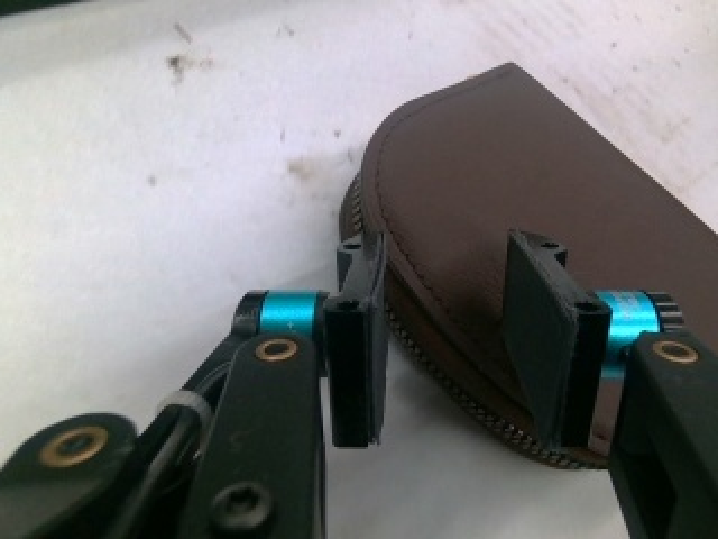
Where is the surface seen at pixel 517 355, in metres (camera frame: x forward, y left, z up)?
(0.095, -0.032, -0.017)

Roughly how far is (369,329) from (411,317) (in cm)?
3.2

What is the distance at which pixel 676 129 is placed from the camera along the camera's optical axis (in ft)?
0.651

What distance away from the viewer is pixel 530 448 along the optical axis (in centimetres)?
11.3

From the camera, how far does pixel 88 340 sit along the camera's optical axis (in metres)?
0.110

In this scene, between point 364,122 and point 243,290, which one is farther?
point 364,122

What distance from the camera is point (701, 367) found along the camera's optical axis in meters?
0.062

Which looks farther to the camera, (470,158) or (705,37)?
(705,37)

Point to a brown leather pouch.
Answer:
(557, 189)

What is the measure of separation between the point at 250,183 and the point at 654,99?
182 mm

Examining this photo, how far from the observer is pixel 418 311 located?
0.342ft

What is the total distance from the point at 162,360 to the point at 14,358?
0.028 metres

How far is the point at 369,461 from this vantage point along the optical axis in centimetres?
11.0

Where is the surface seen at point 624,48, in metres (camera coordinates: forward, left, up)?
(0.219, -0.126, 0.105)

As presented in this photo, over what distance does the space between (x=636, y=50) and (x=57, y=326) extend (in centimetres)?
25.4

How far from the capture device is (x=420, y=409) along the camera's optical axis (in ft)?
0.378

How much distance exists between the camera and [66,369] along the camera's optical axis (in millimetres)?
107

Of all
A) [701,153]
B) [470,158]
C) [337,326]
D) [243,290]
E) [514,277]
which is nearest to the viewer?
[337,326]
